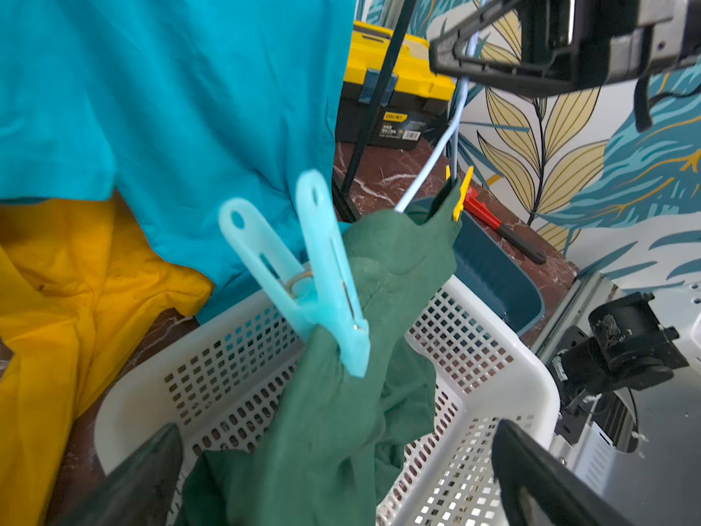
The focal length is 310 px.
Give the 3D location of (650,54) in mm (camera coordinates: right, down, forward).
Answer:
(139, -91, 149)

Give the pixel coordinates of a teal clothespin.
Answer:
(326, 278)

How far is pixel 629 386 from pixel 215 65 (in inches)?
21.89

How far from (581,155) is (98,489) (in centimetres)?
81.0

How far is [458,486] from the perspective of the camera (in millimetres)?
314

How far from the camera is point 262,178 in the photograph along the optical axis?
0.414 m

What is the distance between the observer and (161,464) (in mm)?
83

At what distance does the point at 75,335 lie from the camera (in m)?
0.293

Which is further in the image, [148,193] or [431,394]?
[431,394]

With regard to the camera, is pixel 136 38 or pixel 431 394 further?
pixel 431 394

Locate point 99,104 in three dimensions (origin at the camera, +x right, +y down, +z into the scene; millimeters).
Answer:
(-161, -95, 192)

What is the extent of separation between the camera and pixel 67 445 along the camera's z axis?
0.869 ft

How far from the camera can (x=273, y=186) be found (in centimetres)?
43.3

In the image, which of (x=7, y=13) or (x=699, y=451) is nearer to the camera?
(x=7, y=13)

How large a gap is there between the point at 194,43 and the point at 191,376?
0.782 ft

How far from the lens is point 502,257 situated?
0.524 meters

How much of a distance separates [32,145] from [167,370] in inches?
6.42

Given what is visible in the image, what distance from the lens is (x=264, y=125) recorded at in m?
0.333
